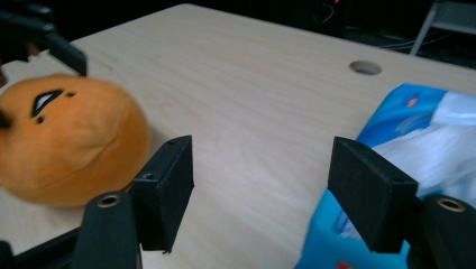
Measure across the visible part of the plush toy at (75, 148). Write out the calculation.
Actual size ~ 10.4 cm
Opposite edges: (75, 76), (75, 205)
Size in pixels = 205 - 76 = 129 px
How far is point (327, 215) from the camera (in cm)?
15.1
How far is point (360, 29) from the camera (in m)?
2.202
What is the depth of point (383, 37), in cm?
208.5
